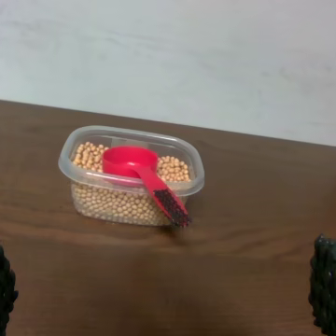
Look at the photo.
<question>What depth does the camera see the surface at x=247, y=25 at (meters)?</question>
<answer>About 0.545 meters.</answer>
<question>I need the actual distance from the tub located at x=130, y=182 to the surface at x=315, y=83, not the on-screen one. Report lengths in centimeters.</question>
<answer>About 49.7 centimeters.</answer>
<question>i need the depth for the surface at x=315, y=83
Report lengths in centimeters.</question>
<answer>About 61.9 centimeters.</answer>
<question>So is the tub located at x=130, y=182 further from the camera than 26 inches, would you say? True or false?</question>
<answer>False.</answer>
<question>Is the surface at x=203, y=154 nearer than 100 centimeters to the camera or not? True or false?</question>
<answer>True.</answer>
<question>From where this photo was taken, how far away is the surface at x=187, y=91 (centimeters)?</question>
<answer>About 59.7 centimeters.</answer>
